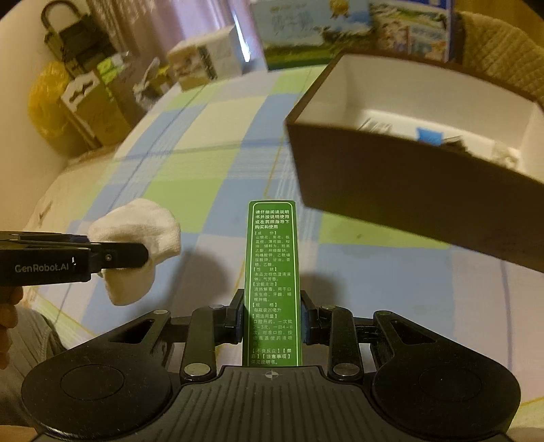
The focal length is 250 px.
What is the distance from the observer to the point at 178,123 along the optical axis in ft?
1.65

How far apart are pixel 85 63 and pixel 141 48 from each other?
0.43 metres

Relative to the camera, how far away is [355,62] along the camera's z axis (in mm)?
317

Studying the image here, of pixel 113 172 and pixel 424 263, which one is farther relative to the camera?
pixel 113 172

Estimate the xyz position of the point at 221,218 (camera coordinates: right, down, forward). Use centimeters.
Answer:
(-6.3, -2.1, 31.6)

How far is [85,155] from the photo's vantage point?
3.937ft

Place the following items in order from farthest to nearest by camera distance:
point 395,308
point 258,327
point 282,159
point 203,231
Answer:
point 282,159, point 203,231, point 395,308, point 258,327

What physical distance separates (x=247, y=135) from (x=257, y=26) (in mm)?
325

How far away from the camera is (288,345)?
0.364 ft

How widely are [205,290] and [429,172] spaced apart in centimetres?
24.4

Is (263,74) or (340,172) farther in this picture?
(263,74)

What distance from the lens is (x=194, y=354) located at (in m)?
0.06

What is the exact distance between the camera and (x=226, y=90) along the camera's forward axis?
0.54 metres

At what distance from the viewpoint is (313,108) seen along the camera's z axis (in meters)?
0.25

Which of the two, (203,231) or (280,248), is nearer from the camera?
(280,248)

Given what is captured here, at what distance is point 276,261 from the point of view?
0.428 ft

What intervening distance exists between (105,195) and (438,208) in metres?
0.53

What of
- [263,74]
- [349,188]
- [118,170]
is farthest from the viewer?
[263,74]

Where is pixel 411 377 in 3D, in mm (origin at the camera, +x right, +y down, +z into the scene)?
(35, 36, 49)

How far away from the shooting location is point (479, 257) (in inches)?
8.19

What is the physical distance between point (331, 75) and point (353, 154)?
0.541 feet

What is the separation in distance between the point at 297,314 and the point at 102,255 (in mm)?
127

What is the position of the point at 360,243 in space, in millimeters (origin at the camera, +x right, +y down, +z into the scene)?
(93, 9, 254)
